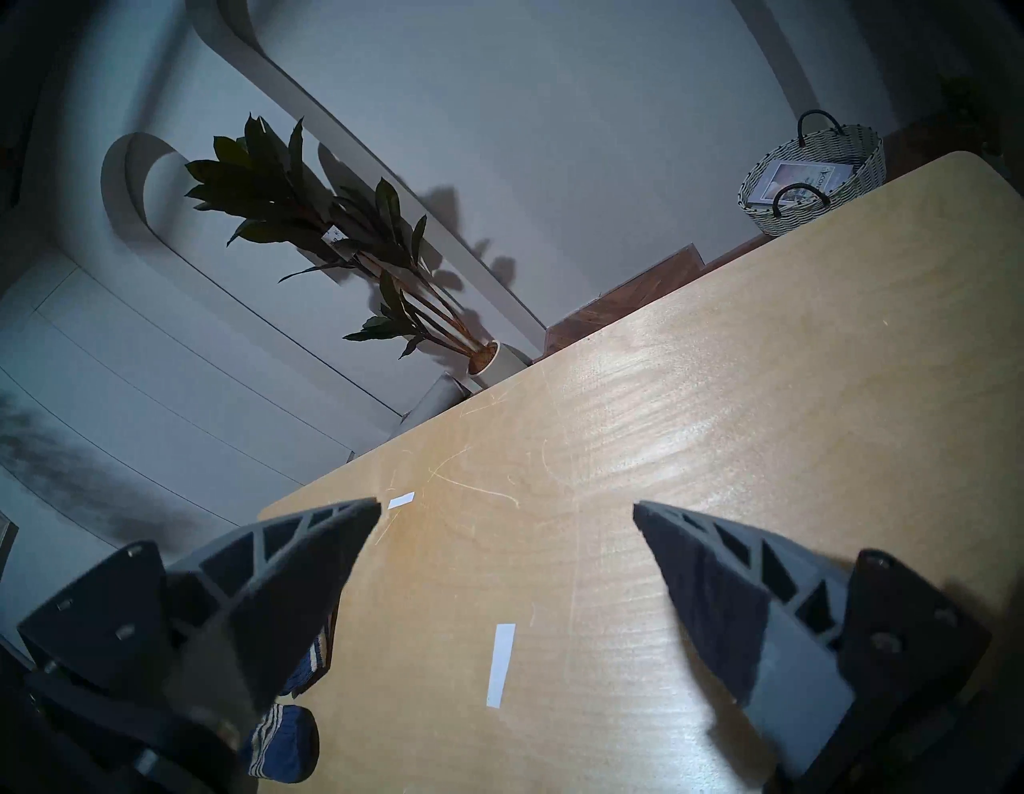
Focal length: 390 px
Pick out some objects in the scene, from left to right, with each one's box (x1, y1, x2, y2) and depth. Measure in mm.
- green potted plant: [186, 116, 526, 387], 1179 mm
- dark blue striped slipper: [281, 626, 331, 697], 308 mm
- white paper strip: [486, 624, 516, 708], 213 mm
- woven wicker basket: [738, 110, 886, 237], 774 mm

